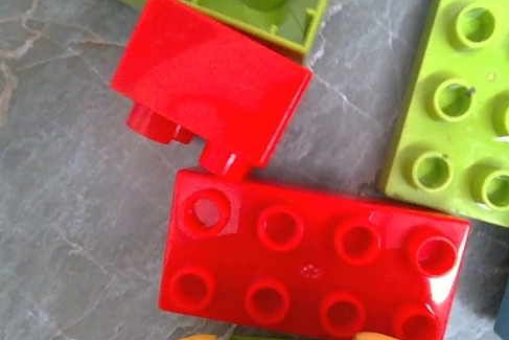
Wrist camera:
Q1. Which way would a fan aimed from the smaller red lego at pixel (211, 80) at the red eight-stud lego at pixel (305, 268) push the air, left or right as seen by the camera? Answer in JSON.
A1. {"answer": "right"}

Q2. Compared with the smaller red lego at pixel (211, 80), which side edge of the frame is the red eight-stud lego at pixel (305, 268) farther from, right or left? Answer in JSON.
A2. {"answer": "left"}

Q3. Using screen coordinates where y increases downward, is the dy needed to move a cursor from the red eight-stud lego at pixel (305, 268) to the smaller red lego at pixel (211, 80) positive or negative? Answer in JSON.
A3. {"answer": "negative"}

